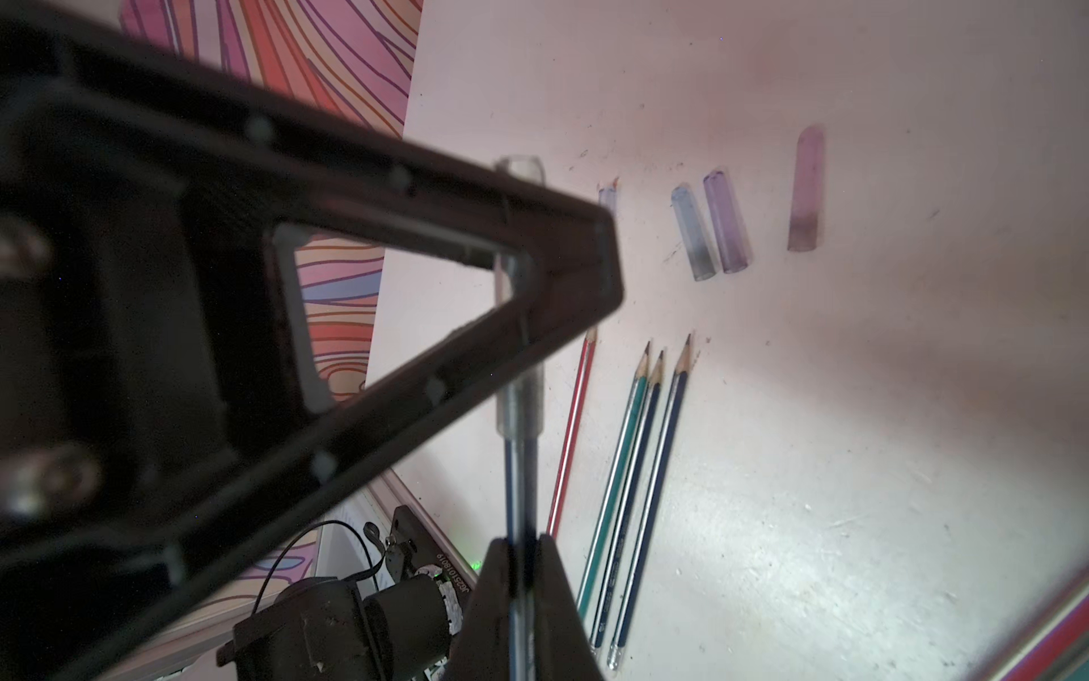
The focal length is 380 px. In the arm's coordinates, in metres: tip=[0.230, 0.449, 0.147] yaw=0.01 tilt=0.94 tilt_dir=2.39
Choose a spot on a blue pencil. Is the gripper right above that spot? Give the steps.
Blue pencil: at (522, 483)
Spot straight below the gripper: (719, 476)
Offset right in the picture: about 0.009 m, after correcting for the viewing angle (in raw pixels, the point is left of the landing spot)
Offset up in the picture: about 0.020 m
Picture right, in the arm's axes = (cos(yaw), sin(yaw)) = (cos(0.01), sin(0.01)) = (1.000, 0.010)
Picture up, in the arm's axes = (-sin(yaw), cos(yaw)) = (-0.010, 1.000)
Move = offset right * picture right + offset up * picture up = 0.009 * (1.000, 0.010) + 0.020 * (-0.010, 1.000) = (0.009, 0.020) m
New position = tip + move = (0.230, 0.449) + (0.009, 0.020) = (0.239, 0.469) m
Length of the move = sqrt(0.009^2 + 0.020^2) = 0.022 m
Lined up (within 0.02 m)? 0.022 >= 0.02, so no
